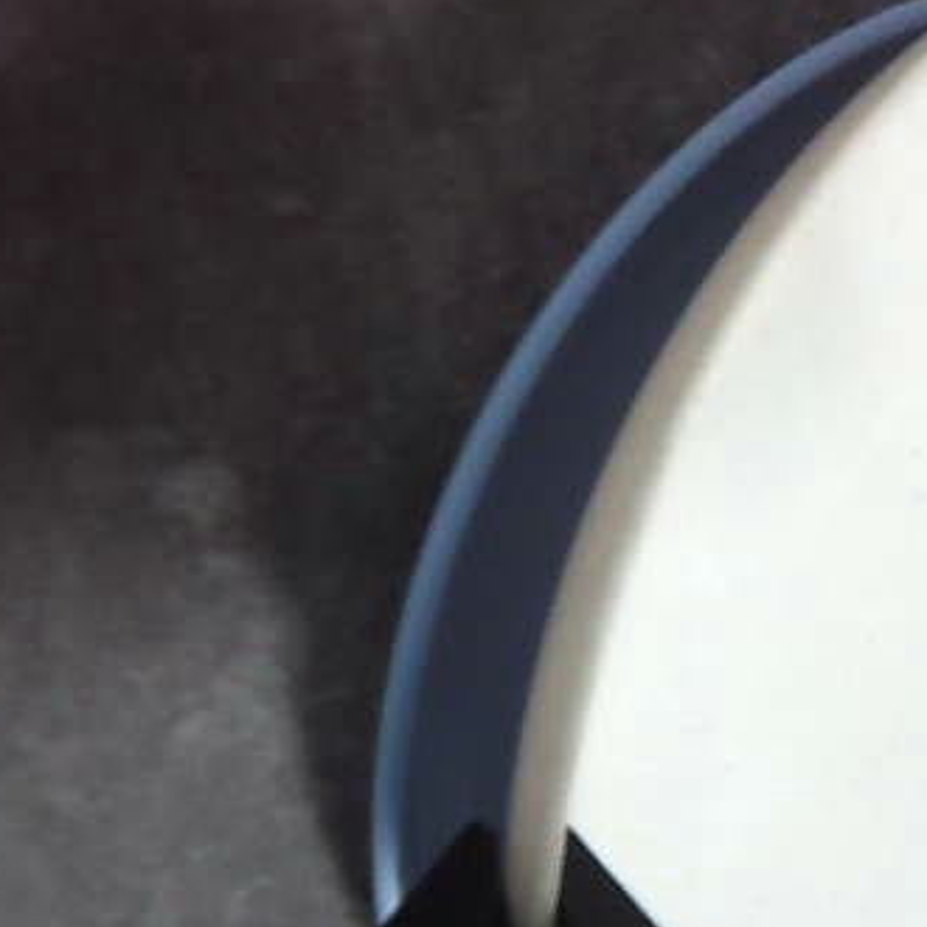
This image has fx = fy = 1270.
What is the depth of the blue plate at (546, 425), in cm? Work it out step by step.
Real size ≈ 12.2 cm
Edges: (373, 822), (819, 45)
Apparent size = √((819 − 373)² + (822 − 45)²) = 896 px
Depth = focal length × real size / apparent size = 1270 × 12.2 / 896 = 17.3 cm
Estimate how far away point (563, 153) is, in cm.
16.6
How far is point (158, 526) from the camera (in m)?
0.155
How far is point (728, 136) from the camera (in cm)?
16.9
